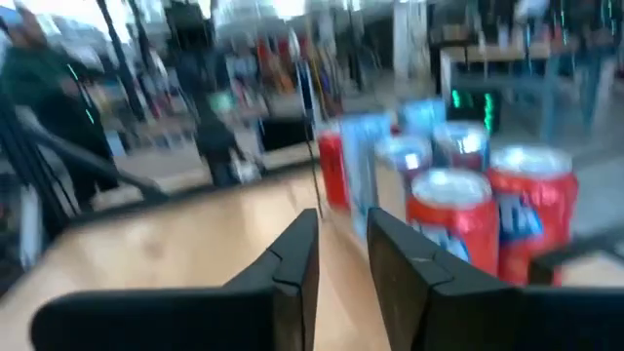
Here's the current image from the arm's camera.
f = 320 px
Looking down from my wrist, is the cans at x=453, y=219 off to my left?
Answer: no
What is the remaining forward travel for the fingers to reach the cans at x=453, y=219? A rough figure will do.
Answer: About 9 centimeters.
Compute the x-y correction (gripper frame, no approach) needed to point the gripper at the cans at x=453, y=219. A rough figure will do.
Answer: Right by 9 centimeters, down by 5 centimeters.
